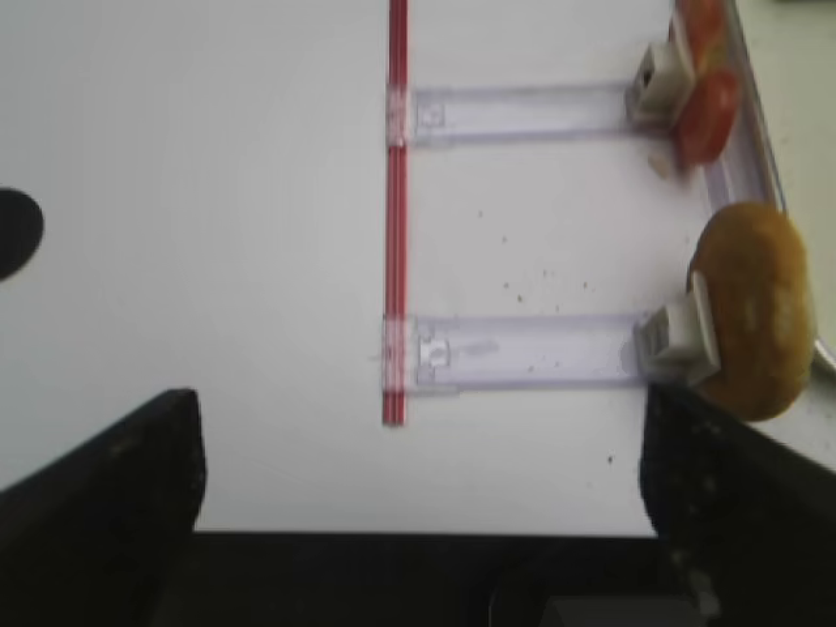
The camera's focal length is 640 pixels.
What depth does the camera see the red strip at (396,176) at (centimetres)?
34.6
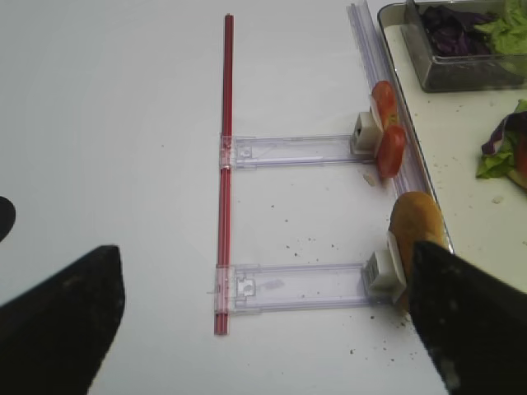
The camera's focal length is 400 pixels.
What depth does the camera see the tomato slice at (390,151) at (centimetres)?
34.4
